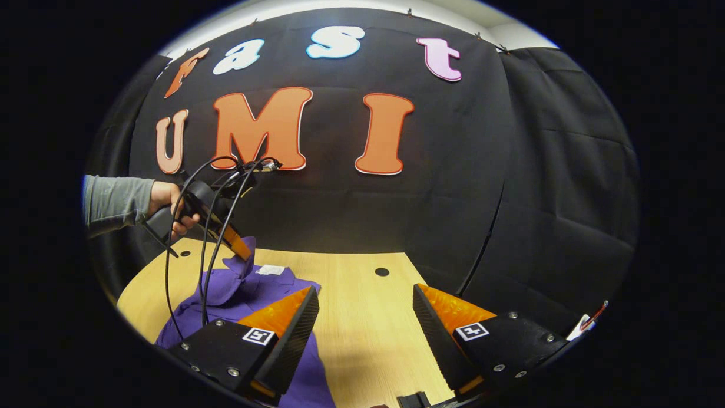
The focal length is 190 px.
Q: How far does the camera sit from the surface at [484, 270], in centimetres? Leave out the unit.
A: 69.1
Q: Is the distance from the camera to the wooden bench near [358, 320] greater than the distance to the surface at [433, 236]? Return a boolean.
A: false
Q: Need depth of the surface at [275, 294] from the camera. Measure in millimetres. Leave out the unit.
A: 446
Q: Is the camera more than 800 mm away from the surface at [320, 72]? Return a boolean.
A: false
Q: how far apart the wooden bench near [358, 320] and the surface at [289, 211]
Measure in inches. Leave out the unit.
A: 17.9
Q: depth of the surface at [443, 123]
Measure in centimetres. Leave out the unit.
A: 55.0
